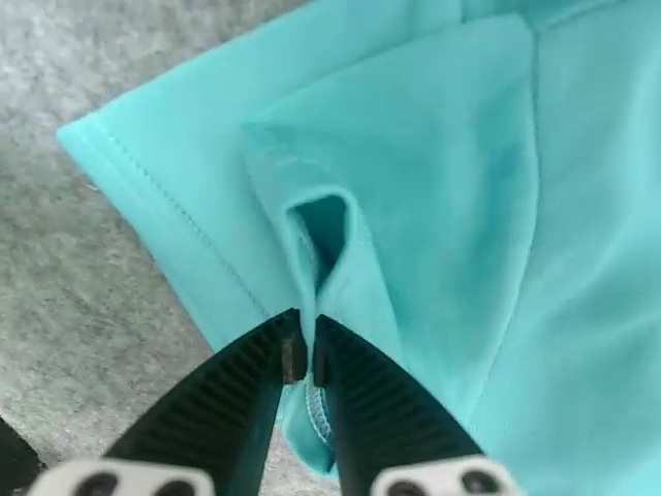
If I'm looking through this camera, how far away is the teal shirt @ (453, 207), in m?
Approx. 0.127 metres
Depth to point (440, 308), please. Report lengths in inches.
Approx. 5.7 inches
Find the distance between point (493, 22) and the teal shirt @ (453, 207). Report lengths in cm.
Approx. 4.5 centimetres
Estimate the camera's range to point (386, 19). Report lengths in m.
Approx. 0.104 metres
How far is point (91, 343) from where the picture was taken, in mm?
Approx. 166 millimetres
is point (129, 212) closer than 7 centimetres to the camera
Nope
